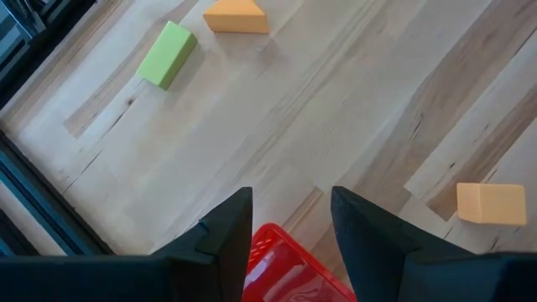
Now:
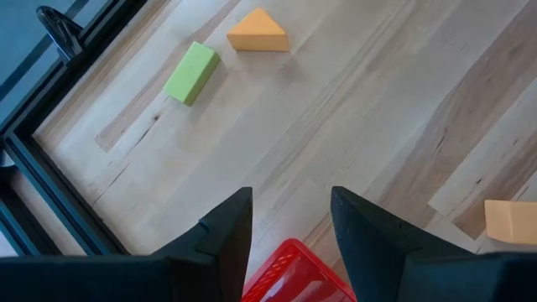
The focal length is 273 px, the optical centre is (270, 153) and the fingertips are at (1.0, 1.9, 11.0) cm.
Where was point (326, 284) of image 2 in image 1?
[306, 269]
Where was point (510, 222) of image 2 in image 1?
[479, 204]
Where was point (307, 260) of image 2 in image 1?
[286, 245]
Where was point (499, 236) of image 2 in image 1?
[469, 218]
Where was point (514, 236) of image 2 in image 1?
[483, 217]
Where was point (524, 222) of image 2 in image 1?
[492, 203]
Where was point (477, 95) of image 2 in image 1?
[452, 80]
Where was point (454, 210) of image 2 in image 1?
[428, 193]
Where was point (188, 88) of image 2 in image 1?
[163, 71]
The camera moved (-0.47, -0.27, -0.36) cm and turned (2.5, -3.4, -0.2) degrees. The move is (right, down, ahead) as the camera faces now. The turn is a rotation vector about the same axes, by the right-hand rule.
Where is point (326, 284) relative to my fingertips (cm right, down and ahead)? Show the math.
Same point in image 1: (306, 269)
Lens distortion: small
Without the rotation = (306, 269) rotated by (-2.5, 3.4, 0.2) degrees = (323, 285)
Parallax in x = 323 - 326 = -3 px, too small to triangulate
Depth by eye: about 21.0 cm
Right of the camera: about 4.4 cm
Down from the camera: about 10.2 cm
Offset = (right, down, depth) - fingertips = (4.4, 10.2, 21.0) - (1.0, 1.9, 11.0) = (3.4, 8.3, 10.0) cm
Would closing now pinch that exact spot? no
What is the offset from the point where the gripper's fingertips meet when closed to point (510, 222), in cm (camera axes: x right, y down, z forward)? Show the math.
Same point in image 1: (479, 204)
Lens distortion: small
Without the rotation = (479, 204) rotated by (-2.5, 3.4, 0.2) degrees = (508, 220)
Parallax in x = 508 - 510 = -2 px, too small to triangulate
Depth by eye: about 18.9 cm
Right of the camera: about 16.9 cm
Down from the camera: about 4.9 cm
Offset = (right, down, depth) - fingertips = (16.9, 4.9, 18.9) - (1.0, 1.9, 11.0) = (15.9, 3.0, 7.9) cm
Would closing now pinch that exact spot? no
